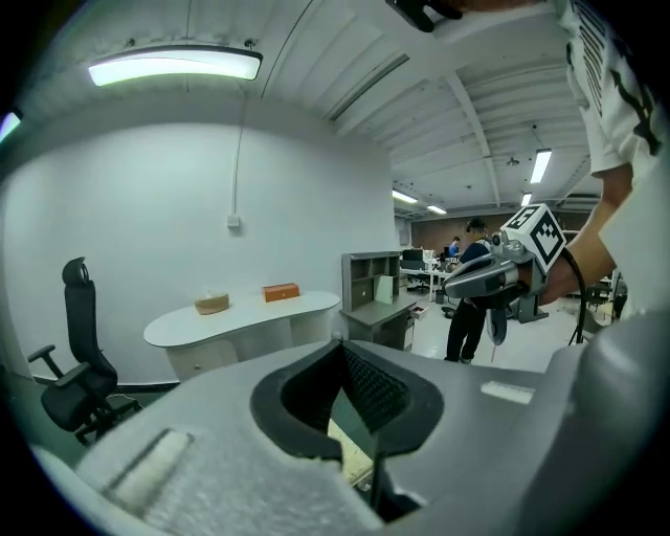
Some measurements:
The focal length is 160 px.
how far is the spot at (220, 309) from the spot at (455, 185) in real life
474.1cm.

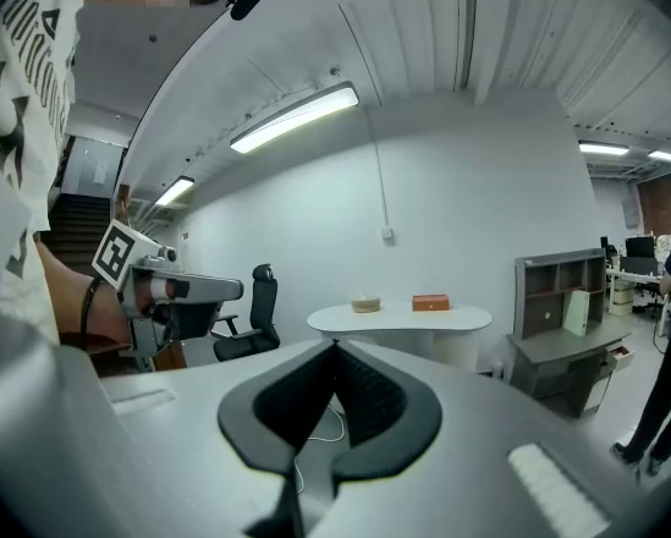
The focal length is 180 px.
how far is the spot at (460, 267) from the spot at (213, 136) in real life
273.6cm.

